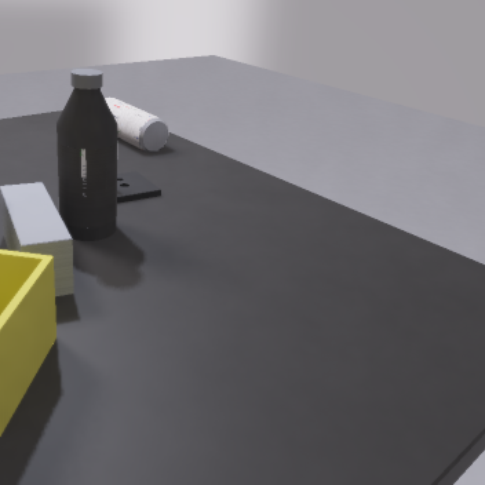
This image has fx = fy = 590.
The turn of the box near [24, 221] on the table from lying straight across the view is 62 degrees.
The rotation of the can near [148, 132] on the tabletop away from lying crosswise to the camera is 47 degrees.
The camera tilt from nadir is 63 degrees.
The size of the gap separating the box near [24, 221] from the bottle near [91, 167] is 15 mm.
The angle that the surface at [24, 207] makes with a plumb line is 90 degrees.
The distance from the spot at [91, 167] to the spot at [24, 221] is 92 mm.
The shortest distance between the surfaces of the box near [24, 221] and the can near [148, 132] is 265 mm.
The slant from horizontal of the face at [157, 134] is 90 degrees.
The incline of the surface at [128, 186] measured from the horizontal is 1 degree.
